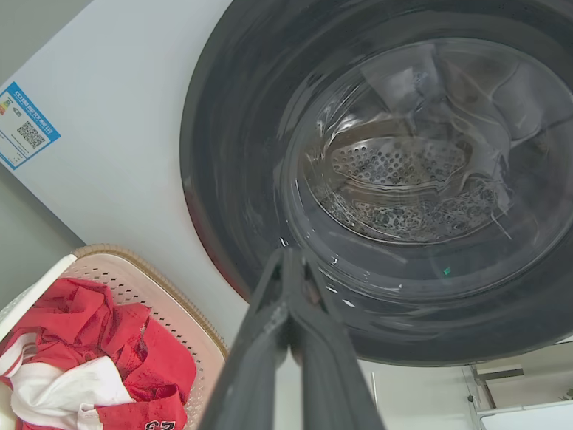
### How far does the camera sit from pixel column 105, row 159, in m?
Around 0.417 m.

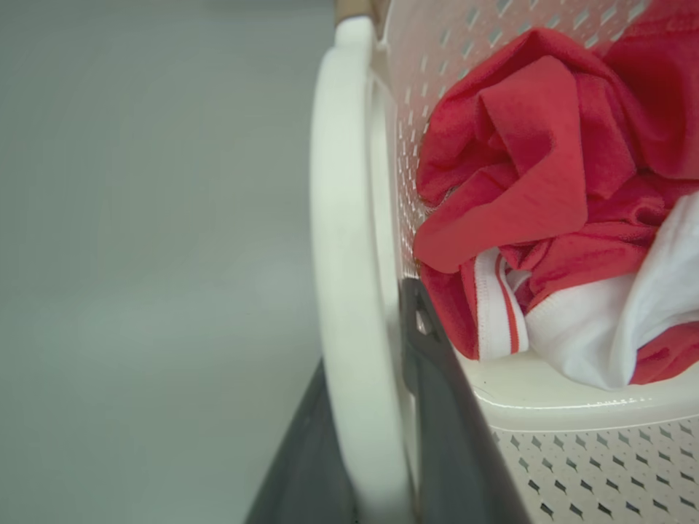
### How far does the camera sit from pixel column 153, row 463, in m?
Around 0.335 m.

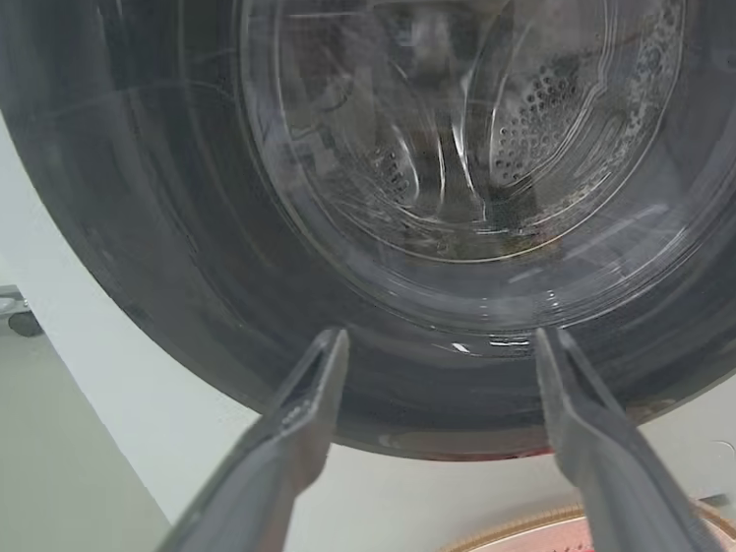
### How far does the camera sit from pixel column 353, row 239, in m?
Around 0.321 m.

